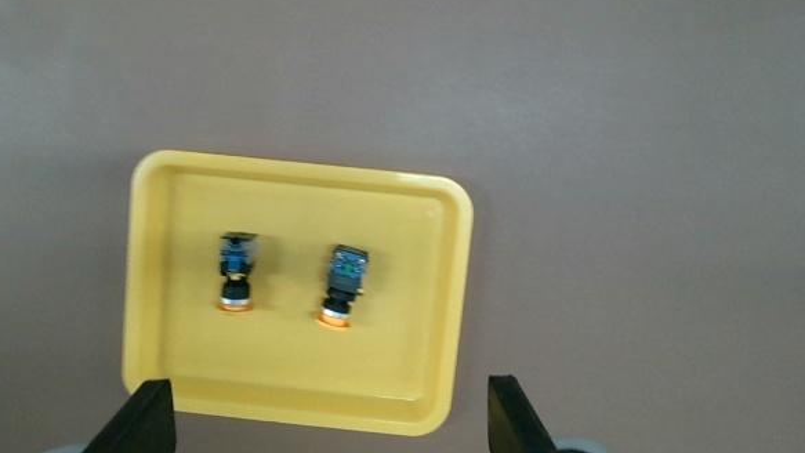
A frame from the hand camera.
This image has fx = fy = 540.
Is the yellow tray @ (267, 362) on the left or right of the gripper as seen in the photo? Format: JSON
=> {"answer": "left"}
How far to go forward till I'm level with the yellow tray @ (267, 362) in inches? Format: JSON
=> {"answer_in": 15.1}
